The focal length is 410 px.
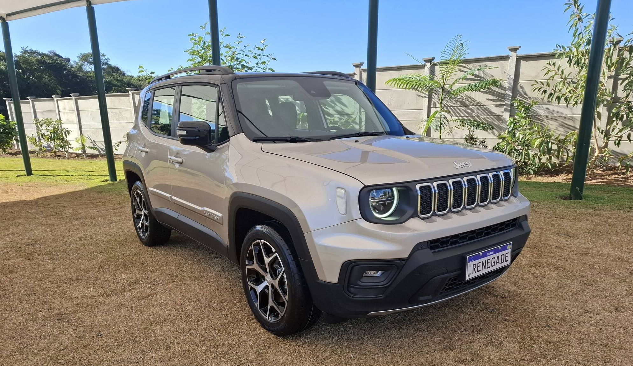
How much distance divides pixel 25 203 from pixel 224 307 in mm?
6417

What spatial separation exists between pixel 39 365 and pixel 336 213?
6.75ft

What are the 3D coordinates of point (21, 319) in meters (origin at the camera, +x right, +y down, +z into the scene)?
(-2.23, 1.03, 3.07)

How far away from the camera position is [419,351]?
8.30ft

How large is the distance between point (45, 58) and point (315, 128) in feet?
216

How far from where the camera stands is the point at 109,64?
75.9 m

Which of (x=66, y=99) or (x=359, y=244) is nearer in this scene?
(x=359, y=244)

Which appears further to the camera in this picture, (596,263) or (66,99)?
(66,99)

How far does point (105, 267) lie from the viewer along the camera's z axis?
4129 mm

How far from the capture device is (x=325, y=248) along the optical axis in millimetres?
2199

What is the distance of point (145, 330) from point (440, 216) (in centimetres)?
217

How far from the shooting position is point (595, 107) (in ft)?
20.6

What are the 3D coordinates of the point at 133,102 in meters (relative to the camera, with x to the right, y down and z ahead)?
(-6.30, -2.78, 13.95)

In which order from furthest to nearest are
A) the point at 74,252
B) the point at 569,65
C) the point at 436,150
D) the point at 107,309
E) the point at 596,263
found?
the point at 569,65
the point at 74,252
the point at 596,263
the point at 107,309
the point at 436,150

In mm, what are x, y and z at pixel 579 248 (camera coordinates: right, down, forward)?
(2768, 692, 4273)

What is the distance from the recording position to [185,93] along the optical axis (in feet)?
12.3

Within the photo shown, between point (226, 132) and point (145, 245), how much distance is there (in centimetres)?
244

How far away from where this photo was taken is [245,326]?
2.90 metres

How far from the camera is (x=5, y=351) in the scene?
8.68 feet

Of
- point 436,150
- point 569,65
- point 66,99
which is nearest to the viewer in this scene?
point 436,150

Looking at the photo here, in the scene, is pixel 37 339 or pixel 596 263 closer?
pixel 37 339

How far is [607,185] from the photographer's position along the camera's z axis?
763 cm

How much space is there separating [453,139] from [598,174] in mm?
3033
